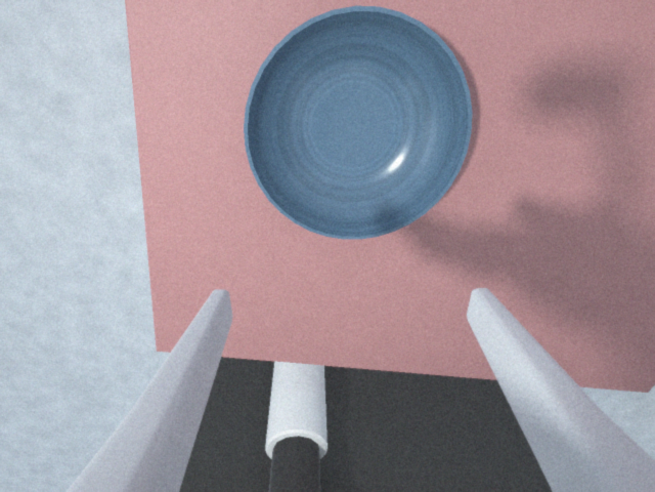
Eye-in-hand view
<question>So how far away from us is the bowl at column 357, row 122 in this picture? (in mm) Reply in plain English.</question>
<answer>Depth: 327 mm.</answer>
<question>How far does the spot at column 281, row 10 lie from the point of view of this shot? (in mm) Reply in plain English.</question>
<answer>The camera is 287 mm from the spot at column 281, row 10.</answer>
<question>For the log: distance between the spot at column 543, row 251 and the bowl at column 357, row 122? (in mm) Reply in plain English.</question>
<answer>About 252 mm.</answer>
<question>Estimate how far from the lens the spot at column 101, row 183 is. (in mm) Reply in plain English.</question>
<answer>The depth is 1027 mm.</answer>
